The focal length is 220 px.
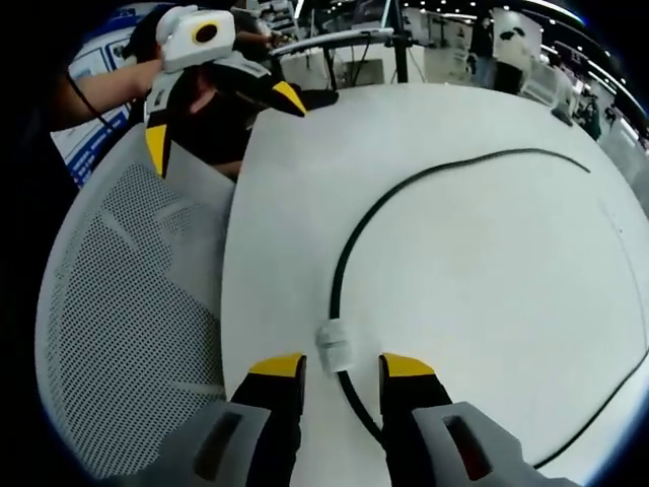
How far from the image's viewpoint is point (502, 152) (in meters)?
0.206

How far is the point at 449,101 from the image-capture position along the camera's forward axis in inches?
12.10

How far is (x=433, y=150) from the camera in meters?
0.223

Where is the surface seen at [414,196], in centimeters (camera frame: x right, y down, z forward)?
(7.6, -5.2, 18.9)

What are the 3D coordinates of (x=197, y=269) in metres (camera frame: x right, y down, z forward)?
(-0.140, 0.018, 0.187)

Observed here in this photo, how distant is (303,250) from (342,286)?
4.7 centimetres

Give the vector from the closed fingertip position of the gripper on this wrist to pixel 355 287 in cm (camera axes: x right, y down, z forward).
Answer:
(1.2, -3.5, 2.9)

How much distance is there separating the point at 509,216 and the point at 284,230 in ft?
0.735

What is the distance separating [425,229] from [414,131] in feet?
0.573

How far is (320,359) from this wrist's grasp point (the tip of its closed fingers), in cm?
1.8

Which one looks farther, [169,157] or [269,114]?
[269,114]

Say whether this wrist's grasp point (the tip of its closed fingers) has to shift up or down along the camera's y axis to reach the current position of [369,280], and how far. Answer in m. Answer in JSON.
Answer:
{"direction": "up", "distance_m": 0.040}

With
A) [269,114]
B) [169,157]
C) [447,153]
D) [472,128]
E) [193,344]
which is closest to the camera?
[193,344]

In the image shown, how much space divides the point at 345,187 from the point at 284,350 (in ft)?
0.525

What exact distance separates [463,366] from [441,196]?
0.152 meters

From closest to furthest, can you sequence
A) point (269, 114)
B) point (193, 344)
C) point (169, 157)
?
point (193, 344), point (169, 157), point (269, 114)

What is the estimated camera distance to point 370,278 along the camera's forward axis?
15.6 cm

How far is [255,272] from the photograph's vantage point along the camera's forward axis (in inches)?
6.92

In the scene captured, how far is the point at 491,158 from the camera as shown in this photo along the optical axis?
205mm

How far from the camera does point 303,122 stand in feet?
1.033

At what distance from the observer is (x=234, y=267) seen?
0.598 ft

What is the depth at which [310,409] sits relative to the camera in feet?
0.371

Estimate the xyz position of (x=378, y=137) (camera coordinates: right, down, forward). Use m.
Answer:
(0.059, -0.151, 0.252)

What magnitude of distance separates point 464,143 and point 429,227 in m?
0.170

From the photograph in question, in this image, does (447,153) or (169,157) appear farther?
(447,153)

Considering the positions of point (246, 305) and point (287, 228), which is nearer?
point (246, 305)

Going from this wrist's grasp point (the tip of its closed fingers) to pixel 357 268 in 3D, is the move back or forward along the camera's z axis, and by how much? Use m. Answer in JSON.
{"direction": "forward", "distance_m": 0.036}
